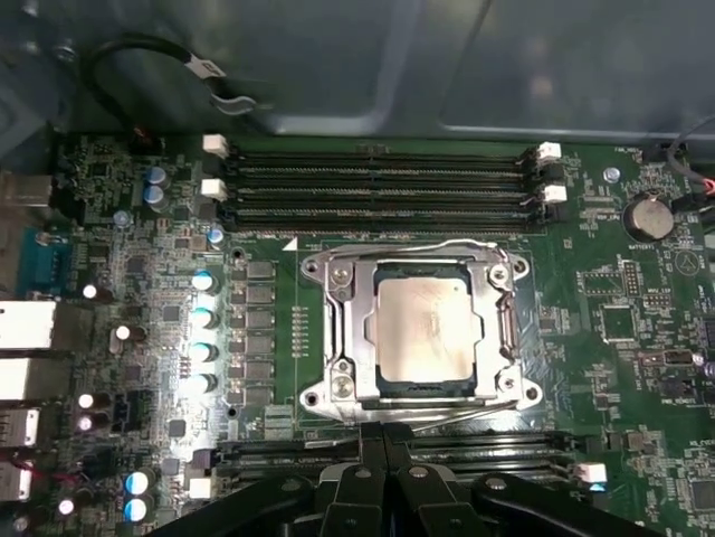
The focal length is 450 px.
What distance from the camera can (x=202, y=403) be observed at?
0.18m

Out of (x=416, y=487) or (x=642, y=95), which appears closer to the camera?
(x=416, y=487)

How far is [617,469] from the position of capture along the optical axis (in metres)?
0.19

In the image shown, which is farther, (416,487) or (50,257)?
(50,257)

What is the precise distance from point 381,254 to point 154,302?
3.87 inches

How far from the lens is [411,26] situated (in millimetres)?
146

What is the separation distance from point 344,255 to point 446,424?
8.3cm

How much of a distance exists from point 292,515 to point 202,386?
0.09 meters

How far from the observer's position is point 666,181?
0.716ft

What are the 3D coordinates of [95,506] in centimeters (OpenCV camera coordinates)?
(-9.9, 8.9, 16.8)

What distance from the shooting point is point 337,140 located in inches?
8.15

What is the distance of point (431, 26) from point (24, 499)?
21.4cm

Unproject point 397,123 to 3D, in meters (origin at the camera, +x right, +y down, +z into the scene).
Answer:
(0.019, -0.068, 0.202)

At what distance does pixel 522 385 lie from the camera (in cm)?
18.7

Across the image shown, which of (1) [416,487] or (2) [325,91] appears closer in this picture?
(1) [416,487]

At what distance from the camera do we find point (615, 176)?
21.4 cm

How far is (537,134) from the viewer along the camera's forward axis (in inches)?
8.30

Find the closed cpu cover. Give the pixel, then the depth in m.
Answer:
(505, 337), 0.189 m
